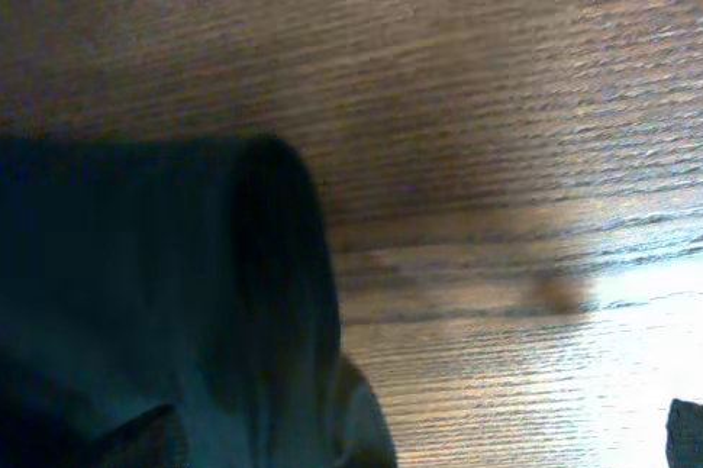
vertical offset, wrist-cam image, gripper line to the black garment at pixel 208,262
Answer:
0.9 in up.
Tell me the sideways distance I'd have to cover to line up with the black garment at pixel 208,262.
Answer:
2.0 in to the left.
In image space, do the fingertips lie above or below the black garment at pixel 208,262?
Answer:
Below.
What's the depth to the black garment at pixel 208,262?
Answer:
4.5 in.
